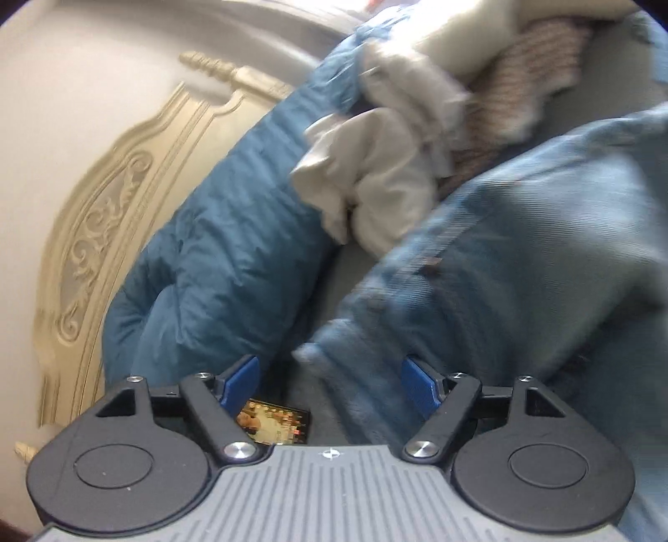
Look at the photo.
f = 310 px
(1) What is the distance between the camera and the point at (248, 252)?
Solution: Somewhere near 52.3 cm.
(2) What depth does the camera see the point at (553, 410) at?
Solution: Estimated at 6.6 cm.
(3) Is the point at (122, 59) or the point at (299, 237) the nearer one?
Solution: The point at (299, 237) is closer.
(4) Compute the depth of the point at (408, 109) in camera coordinates.
Solution: That's 26.9 cm.
(5) How far is the point at (553, 410) to the point at (408, 109)?
Solution: Approximately 29.4 cm.
